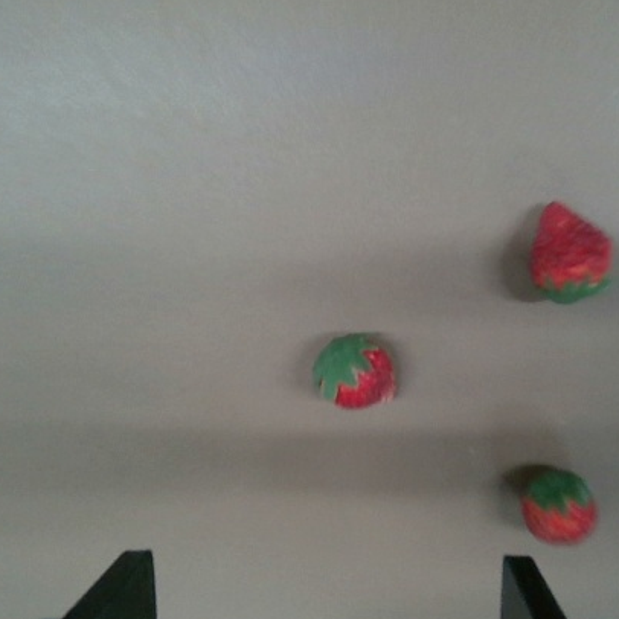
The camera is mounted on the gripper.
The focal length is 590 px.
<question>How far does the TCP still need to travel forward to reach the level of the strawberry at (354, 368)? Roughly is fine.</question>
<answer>8 centimeters</answer>
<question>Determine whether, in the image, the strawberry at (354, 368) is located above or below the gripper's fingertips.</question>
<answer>above</answer>
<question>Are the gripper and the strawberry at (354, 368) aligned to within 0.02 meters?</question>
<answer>nope</answer>
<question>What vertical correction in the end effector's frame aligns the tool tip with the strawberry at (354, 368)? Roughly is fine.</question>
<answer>up: 4 centimeters</answer>
